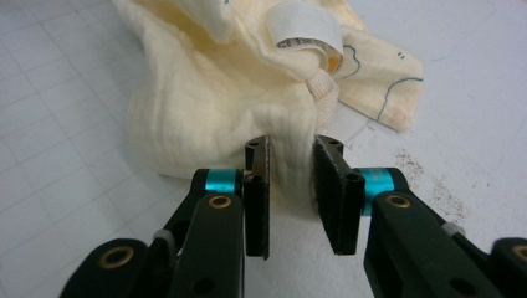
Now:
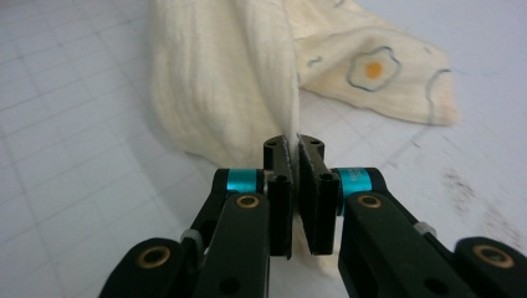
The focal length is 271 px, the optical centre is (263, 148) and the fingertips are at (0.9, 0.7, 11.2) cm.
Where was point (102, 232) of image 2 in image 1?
[50, 231]
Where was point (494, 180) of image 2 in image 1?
[441, 158]
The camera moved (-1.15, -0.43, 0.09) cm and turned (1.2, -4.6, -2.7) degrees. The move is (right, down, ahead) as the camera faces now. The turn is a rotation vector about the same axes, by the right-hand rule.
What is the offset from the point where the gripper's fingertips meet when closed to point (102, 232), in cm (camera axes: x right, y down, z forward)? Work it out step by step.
Match in image 1: (50, 231)
Lens distortion: small
With the camera's turn undone = (50, 231) rotated by (-1.2, 4.6, 2.7) degrees = (79, 223)
Shift in x = 79 − 102 = -23 px
Pixels from centre = 79 − 263 = -184 px
Depth = (focal length × move right − pixels from centre × move ahead) / shift = (271 × (-1.15) − (-184) × 0.09) / (-23) = (-311.65 − (-16.56)) / (-23) = -295.09 / (-23) = 12.8 cm
Right of the camera = (x − centre x) × depth / focal length = (102 − 263) × 12.8 / 271 = -7.6 cm
Down from the camera = (y − centre y) × depth / focal length = (232 − 148) × 12.8 / 271 = 4.0 cm
Offset = (right, down, depth) − fingertips = (-7.6, 4.0, 12.8) − (0.9, 0.7, 11.2) = (-8.5, 3.3, 1.6) cm
Would the fingertips close on that exact spot? no
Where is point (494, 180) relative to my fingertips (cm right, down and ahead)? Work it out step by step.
Match in image 1: (441, 158)
Lens distortion: small
With the camera's turn undone = (441, 158) rotated by (-1.2, 4.6, 2.7) degrees = (473, 174)
Shift in x = 473 − 494 = -21 px
Pixels from centre = 473 − 263 = 210 px
Depth = (focal length × move right − pixels from centre × move ahead) / shift = (271 × (-1.15) − 210 × 0.09) / (-21) = (-311.65 − 18.9) / (-21) = -330.55 / (-21) = 15.7 cm
Right of the camera = (x − centre x) × depth / focal length = (494 − 263) × 15.7 / 271 = 13.4 cm
Down from the camera = (y − centre y) × depth / focal length = (180 − 148) × 15.7 / 271 = 1.9 cm
Offset = (right, down, depth) − fingertips = (13.4, 1.9, 15.7) − (0.9, 0.7, 11.2) = (12.5, 1.2, 4.5) cm
Would the fingertips close on that exact spot? no
